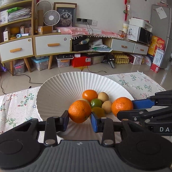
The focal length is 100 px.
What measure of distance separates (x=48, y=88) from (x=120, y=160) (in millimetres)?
186

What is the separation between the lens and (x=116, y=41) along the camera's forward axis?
3.768ft

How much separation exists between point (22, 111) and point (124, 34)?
1.656 metres

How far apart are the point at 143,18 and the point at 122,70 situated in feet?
4.214

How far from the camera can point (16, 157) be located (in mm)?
33

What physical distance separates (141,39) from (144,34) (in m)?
0.117

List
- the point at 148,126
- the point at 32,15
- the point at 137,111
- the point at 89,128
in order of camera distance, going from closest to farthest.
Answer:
the point at 148,126, the point at 137,111, the point at 89,128, the point at 32,15

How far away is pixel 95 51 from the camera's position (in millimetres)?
1110

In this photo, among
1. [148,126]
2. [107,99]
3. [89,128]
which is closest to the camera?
[148,126]

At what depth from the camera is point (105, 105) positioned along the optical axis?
192 millimetres

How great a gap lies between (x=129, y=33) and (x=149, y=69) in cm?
72.7

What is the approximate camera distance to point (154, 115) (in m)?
0.097

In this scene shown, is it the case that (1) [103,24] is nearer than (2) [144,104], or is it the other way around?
(2) [144,104]

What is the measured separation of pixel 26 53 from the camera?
0.798m

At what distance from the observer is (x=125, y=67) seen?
134.0 cm

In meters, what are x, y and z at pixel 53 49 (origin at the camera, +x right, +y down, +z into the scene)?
(-0.319, -0.374, 0.913)

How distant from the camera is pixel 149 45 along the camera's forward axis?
4.802 feet

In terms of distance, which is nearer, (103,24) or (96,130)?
(96,130)

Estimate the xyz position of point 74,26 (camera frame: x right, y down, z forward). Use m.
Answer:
(-0.129, -0.763, 1.084)

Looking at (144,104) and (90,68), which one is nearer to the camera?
(144,104)

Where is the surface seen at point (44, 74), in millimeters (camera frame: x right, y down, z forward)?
(-428, -125, 959)

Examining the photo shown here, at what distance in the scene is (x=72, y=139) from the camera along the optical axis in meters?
0.112

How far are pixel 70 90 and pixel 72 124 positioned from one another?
94 millimetres
